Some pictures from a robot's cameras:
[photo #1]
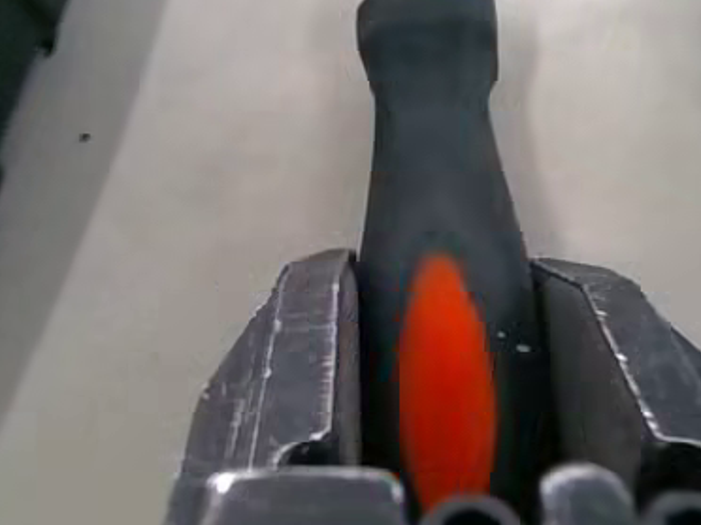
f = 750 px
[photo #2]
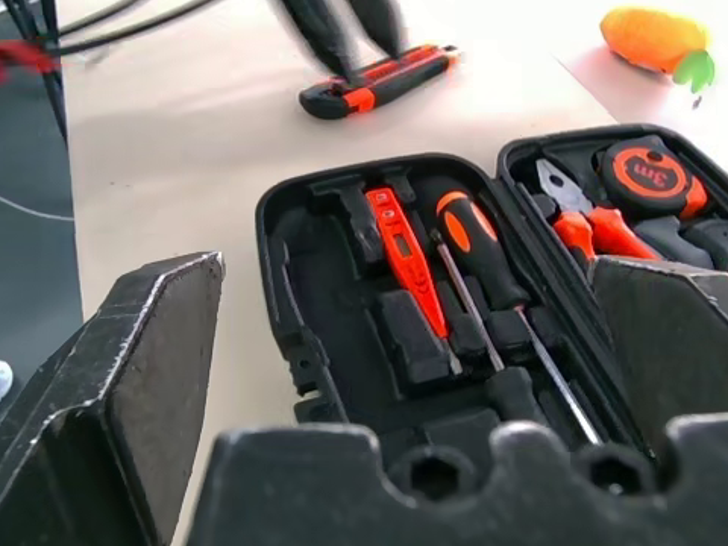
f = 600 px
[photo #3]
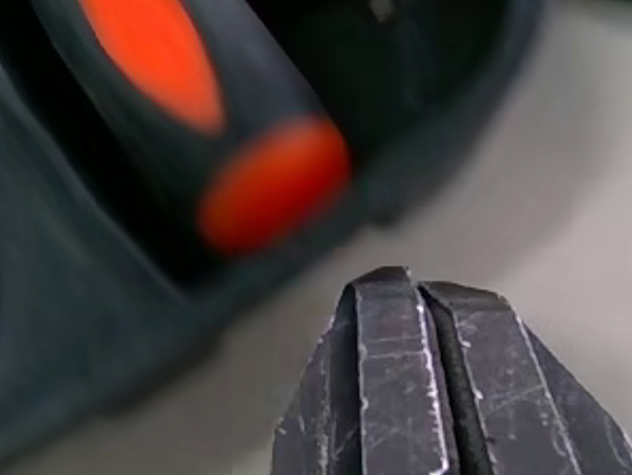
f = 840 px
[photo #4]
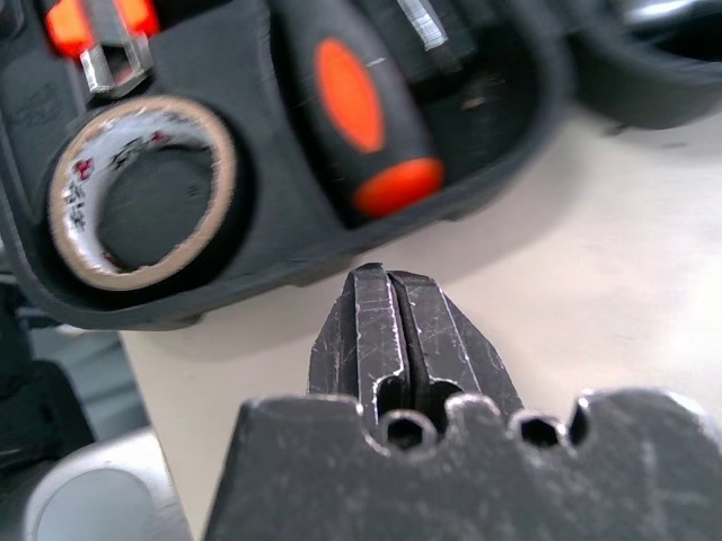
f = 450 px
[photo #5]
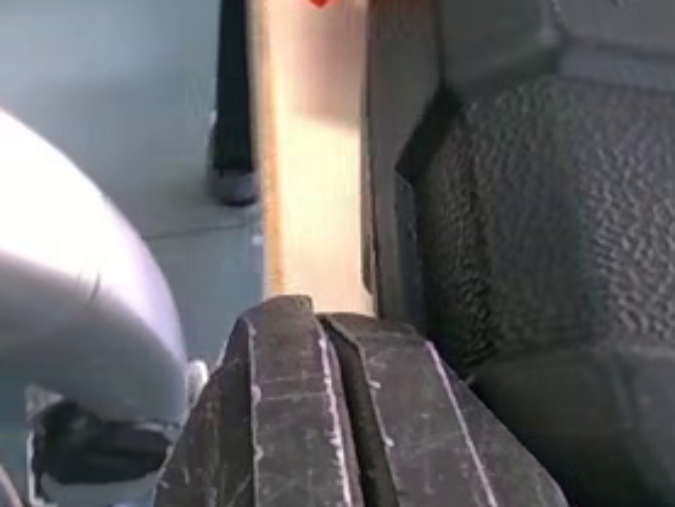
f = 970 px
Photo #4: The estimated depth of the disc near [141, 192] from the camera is 12.9 centimetres.
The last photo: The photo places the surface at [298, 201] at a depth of 16.3 centimetres.
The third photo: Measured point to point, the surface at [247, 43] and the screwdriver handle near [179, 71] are 0.9 centimetres apart.
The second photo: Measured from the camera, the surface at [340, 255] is 32.6 centimetres away.
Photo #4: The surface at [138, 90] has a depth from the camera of 13.3 centimetres.
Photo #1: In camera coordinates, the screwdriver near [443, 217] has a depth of 8.9 centimetres.
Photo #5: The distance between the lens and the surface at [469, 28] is 11.2 centimetres.
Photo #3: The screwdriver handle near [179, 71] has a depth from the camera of 10.8 centimetres.
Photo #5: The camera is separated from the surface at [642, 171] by 10.6 centimetres.
